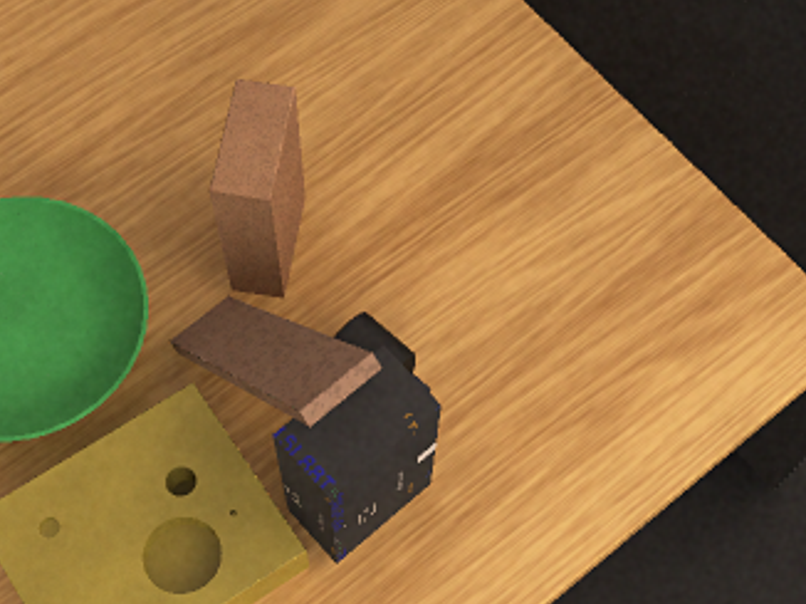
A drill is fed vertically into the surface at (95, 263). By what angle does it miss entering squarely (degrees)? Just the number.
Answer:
39
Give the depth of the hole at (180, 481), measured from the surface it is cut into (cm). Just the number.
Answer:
2.8
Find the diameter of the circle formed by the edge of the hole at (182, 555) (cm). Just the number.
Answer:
4.7
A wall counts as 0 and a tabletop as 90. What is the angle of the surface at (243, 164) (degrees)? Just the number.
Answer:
90
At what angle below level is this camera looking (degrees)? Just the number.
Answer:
64
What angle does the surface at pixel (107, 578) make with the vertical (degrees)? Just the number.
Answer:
90
